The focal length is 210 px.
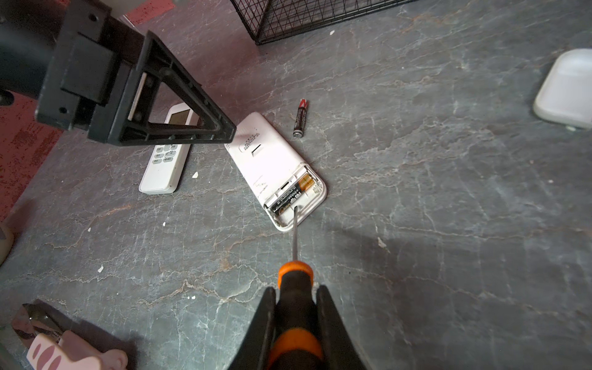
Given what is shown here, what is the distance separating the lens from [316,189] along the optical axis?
0.574 ft

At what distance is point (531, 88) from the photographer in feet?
0.501

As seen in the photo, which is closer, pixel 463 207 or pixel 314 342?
pixel 314 342

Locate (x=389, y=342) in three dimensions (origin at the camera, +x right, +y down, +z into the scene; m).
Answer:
(0.060, 0.093, 0.128)

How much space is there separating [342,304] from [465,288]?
75mm

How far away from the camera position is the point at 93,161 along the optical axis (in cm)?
38.3

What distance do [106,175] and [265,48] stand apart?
321 mm

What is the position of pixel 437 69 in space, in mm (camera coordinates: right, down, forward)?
(131, -93, 188)

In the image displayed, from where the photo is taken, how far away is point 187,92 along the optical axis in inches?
5.97

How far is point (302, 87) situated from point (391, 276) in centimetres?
20.3

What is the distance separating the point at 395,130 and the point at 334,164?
0.192ft

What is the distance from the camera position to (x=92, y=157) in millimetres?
392

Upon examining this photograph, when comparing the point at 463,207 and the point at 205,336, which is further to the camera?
the point at 205,336

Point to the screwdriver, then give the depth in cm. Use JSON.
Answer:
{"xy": [294, 275], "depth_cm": 8.8}

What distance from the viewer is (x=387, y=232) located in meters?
0.152

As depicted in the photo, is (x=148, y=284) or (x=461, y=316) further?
(x=148, y=284)

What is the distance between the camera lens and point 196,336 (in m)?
0.176

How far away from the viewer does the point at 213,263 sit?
0.198m

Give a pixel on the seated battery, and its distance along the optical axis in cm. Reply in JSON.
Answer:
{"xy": [289, 196], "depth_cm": 17.8}
